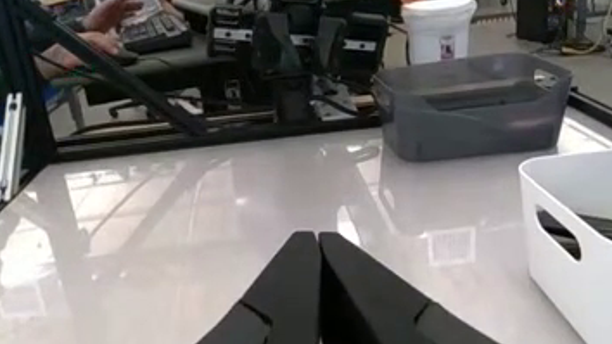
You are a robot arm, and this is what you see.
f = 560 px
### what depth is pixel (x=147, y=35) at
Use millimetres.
Somewhere near 1159 millimetres.

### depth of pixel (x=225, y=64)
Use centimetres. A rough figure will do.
The camera is 107 centimetres from pixel (x=225, y=64).

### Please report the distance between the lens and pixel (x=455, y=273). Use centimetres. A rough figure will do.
The camera is 43 centimetres from pixel (x=455, y=273).

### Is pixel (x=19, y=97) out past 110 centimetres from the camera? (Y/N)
N

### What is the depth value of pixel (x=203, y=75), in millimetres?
Approximately 1058 millimetres.

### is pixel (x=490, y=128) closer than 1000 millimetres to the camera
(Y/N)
Y

